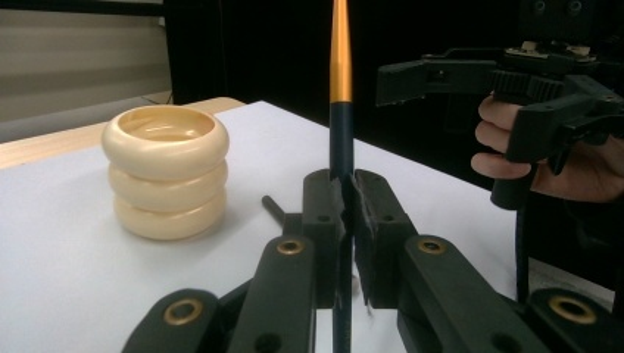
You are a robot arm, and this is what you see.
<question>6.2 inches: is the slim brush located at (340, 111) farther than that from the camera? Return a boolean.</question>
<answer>False</answer>
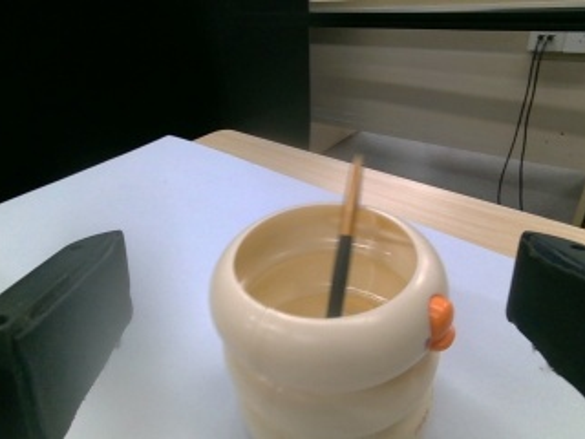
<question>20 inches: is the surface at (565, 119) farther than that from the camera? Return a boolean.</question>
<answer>True</answer>
